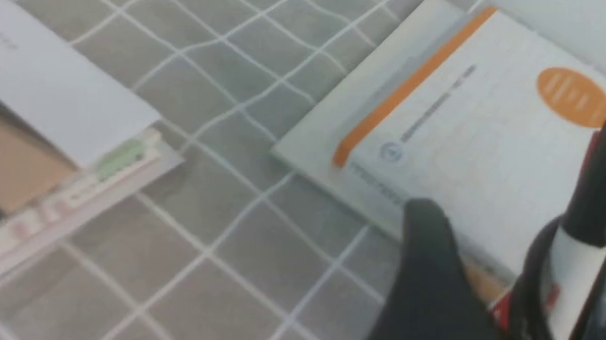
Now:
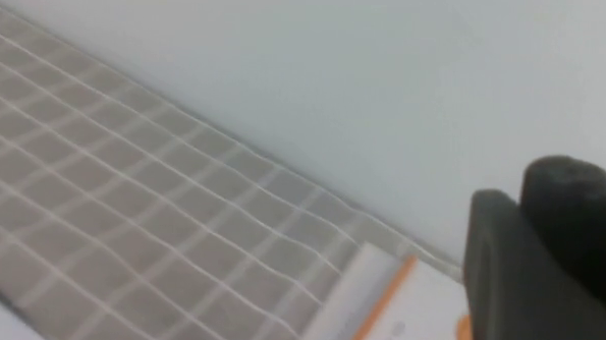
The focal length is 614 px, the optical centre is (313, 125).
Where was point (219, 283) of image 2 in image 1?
[256, 11]
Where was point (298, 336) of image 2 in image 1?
[346, 72]
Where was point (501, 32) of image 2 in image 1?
out of view
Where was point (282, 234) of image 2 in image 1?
out of view
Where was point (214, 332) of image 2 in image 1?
[247, 54]
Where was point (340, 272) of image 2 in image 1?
[399, 19]
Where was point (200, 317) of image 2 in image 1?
[231, 38]
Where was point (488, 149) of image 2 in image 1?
out of view
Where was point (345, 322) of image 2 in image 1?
[403, 65]
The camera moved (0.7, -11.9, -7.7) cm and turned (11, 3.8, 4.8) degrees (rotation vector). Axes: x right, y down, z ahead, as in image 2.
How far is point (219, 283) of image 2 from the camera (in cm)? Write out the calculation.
In image 1: (256, 11)
Lens distortion: small
With the camera's turn undone = (256, 11) rotated by (-11, -3.8, -4.8) degrees = (211, 136)
Parallax in y = 136 - 283 = -147 px
Pixels from centre = 136 - 125 = 11 px
Depth = (focal length * move down - pixels from centre * move ahead) / parallax = (614 * (-11.9) - 11 * (-7.7)) / (-147) = (-7306.6 - (-84.7)) / (-147) = -7221.9 / (-147) = 49.1 cm
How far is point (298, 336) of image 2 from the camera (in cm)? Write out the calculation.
In image 1: (346, 72)
Lens distortion: small
With the camera's turn undone = (346, 72) rotated by (-11, -3.8, -4.8) degrees = (306, 189)
Parallax in y = 189 - 336 = -147 px
Pixels from centre = 189 - 125 = 64 px
Depth = (focal length * move down - pixels from centre * move ahead) / parallax = (614 * (-11.9) - 64 * (-7.7)) / (-147) = (-7306.6 - (-492.8)) / (-147) = -6813.8 / (-147) = 46.4 cm
